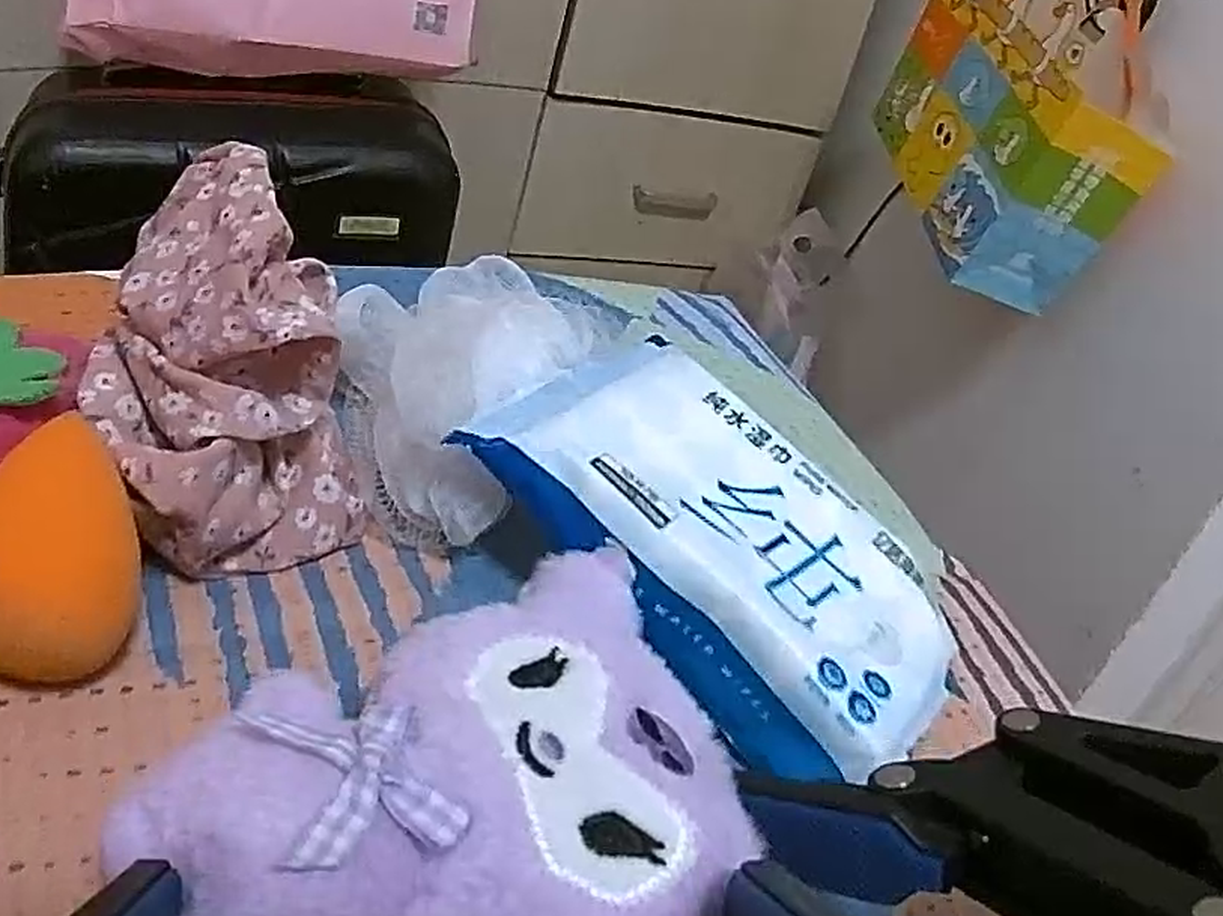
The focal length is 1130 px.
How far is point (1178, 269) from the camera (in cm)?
70.2
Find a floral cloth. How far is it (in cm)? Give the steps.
Pixel: (212, 372)
Edge pixels: (80, 381), (339, 344)
Size in pixels = sqrt((339 - 80)^2 + (381 - 344)^2) = 262 px
Actual size ≈ 5.9 cm
Depth = focal length * actual size / size in pixels = 1130 * 5.9 / 262 = 25.4 cm
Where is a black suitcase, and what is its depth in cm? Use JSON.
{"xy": [97, 148], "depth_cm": 74.6}
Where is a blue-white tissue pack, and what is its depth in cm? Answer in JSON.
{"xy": [781, 603], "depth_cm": 23.7}
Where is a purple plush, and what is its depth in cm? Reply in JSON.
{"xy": [530, 814], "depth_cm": 15.9}
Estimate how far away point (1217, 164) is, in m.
0.648
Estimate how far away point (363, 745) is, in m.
0.163
